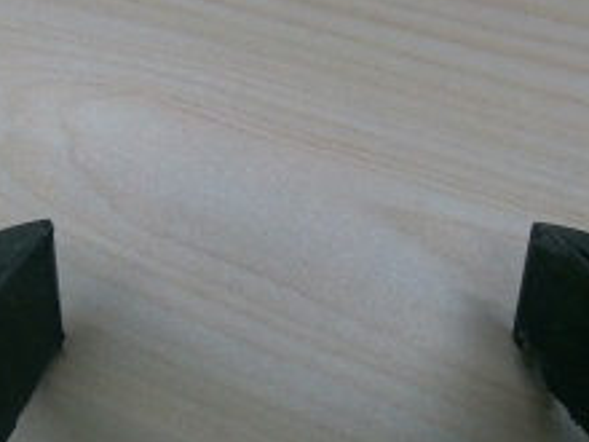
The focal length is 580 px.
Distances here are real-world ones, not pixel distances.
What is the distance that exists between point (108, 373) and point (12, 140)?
0.056m

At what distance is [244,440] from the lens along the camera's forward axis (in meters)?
0.094

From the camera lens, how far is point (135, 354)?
99 millimetres

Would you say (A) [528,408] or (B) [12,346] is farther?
(A) [528,408]

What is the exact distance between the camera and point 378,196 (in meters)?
0.119

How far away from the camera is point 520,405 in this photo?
0.102 meters

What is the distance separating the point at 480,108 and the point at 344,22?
0.038m

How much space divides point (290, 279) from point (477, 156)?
1.93 inches

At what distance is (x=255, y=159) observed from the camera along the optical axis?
0.397 feet

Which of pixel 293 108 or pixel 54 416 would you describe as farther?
pixel 293 108

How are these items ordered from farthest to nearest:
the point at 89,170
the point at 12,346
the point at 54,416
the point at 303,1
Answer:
the point at 303,1 → the point at 89,170 → the point at 54,416 → the point at 12,346

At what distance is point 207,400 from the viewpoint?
0.097m

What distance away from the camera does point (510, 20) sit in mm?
147

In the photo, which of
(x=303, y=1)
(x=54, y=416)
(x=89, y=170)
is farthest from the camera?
(x=303, y=1)

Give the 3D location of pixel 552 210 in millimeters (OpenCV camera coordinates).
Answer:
(51, -2, 121)

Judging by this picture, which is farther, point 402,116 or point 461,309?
point 402,116

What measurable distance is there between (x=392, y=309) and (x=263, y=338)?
24 mm

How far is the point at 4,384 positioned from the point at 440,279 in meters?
0.077

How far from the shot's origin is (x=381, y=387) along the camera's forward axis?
10.1 cm

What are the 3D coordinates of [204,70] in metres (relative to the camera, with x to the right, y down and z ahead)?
(-0.021, -0.034, 0.131)

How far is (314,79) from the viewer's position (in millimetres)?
133

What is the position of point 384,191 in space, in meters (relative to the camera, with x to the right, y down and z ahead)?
(0.018, -0.006, 0.120)
